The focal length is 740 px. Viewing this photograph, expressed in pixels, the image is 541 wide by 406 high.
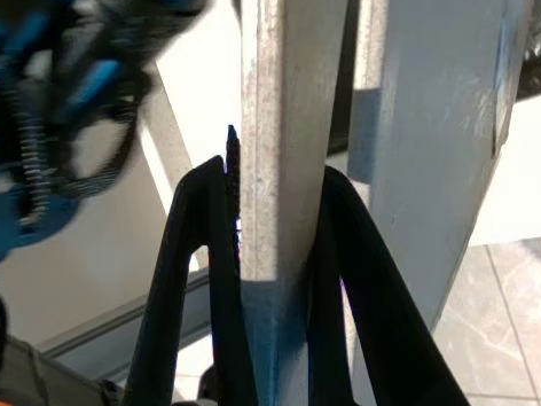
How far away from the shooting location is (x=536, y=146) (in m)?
0.571

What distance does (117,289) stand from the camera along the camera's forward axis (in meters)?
0.860

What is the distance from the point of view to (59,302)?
2.669 feet

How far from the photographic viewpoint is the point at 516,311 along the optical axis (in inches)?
73.93

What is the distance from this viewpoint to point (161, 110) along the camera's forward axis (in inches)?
34.94

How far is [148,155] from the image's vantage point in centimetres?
88.9

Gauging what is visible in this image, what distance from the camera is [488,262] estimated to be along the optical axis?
1911 millimetres
